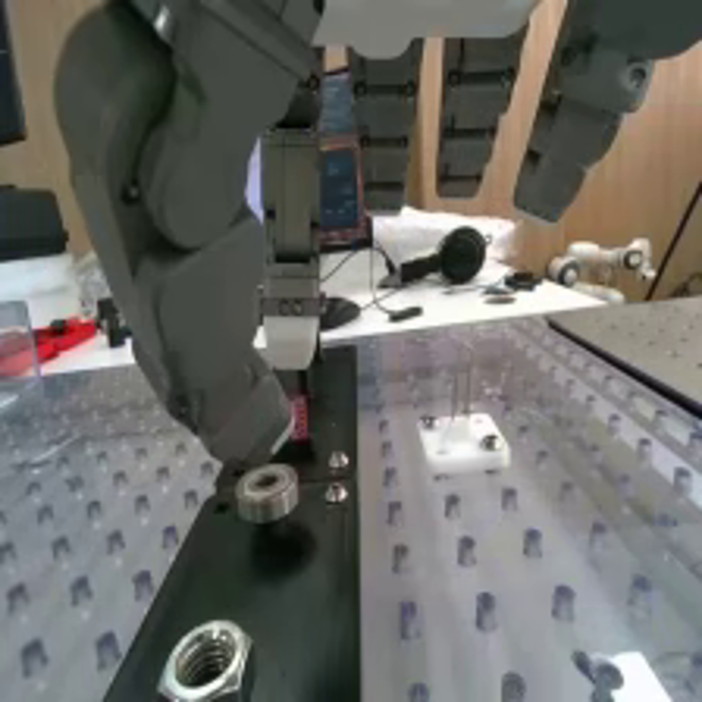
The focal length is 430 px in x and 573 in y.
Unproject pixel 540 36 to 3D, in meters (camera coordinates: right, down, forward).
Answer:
(1.021, -1.304, 2.348)

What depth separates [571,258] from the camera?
2359 mm

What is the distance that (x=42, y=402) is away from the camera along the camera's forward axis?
36.7 centimetres

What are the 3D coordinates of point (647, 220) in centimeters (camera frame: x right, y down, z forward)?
(174.6, -58.1, 254.9)

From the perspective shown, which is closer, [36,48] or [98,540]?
[98,540]

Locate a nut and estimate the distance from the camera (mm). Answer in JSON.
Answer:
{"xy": [205, 662], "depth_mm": 102}

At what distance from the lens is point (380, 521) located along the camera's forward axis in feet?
0.58

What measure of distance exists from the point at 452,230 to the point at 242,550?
0.94 metres

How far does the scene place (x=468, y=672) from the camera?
117 millimetres

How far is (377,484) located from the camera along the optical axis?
0.20 m

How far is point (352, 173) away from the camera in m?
1.00

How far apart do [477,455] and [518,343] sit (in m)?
0.18

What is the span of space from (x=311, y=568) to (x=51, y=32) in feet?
10.49

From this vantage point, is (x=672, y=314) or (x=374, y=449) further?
(x=672, y=314)

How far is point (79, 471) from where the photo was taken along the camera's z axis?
0.24 m

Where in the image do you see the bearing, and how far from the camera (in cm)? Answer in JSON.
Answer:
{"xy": [267, 493], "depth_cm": 15.5}

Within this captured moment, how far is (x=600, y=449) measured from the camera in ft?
0.67

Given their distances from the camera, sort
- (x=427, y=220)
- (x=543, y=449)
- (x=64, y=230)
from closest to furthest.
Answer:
1. (x=543, y=449)
2. (x=427, y=220)
3. (x=64, y=230)

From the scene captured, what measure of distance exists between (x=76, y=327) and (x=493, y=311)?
85.1 cm

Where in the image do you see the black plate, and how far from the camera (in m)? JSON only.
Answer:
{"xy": [318, 612], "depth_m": 0.129}
